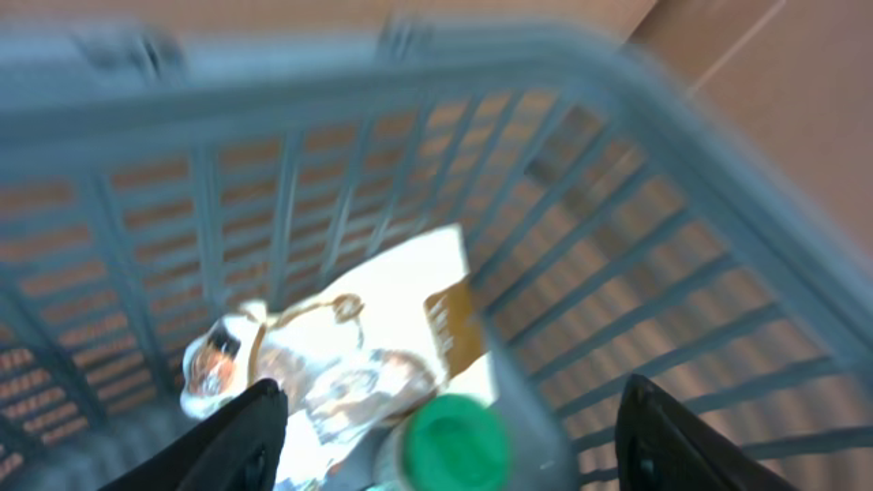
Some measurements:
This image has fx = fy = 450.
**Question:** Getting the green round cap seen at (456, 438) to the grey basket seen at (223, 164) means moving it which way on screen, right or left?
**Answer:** left

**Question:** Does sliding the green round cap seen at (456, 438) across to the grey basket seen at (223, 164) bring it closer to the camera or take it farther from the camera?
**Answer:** closer

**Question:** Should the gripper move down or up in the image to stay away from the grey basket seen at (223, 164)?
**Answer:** down

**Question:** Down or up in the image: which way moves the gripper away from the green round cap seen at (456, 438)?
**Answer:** up

